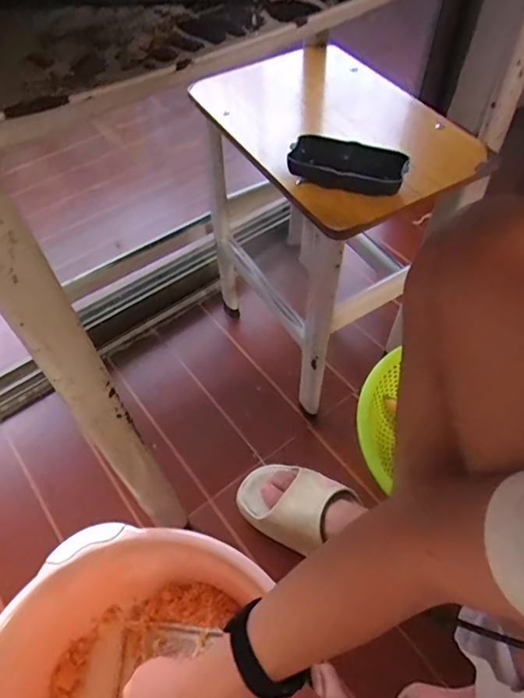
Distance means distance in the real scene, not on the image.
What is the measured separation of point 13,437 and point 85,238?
53.2cm

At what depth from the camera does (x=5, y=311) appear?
0.285 m

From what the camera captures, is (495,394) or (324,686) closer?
(495,394)

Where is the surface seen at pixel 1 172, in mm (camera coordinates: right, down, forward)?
(-568, -385, 1039)

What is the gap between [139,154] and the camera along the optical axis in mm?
920

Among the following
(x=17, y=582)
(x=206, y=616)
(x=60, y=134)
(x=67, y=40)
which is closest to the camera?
(x=67, y=40)

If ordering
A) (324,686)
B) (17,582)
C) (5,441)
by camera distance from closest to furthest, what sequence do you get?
(324,686) < (17,582) < (5,441)

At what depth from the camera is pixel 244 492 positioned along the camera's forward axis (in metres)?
0.688

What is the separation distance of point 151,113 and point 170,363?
0.410 metres

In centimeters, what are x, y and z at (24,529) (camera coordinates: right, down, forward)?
(-35.1, 26.7, 70.7)

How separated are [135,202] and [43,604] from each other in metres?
0.760

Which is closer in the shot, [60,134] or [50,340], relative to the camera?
[50,340]

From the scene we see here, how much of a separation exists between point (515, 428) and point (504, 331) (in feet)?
0.209

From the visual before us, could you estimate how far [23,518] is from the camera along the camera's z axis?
715 millimetres

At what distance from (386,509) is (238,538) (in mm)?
436

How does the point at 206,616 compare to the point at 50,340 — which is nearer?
the point at 50,340

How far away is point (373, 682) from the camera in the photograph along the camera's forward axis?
63.0cm

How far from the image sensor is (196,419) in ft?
2.637

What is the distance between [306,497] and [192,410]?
0.262 m

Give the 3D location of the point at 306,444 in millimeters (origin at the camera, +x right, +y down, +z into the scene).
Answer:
(71, 154, 771)

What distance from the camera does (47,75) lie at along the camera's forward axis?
0.770ft

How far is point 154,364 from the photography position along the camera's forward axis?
85.4 centimetres

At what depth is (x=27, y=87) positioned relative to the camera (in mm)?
226
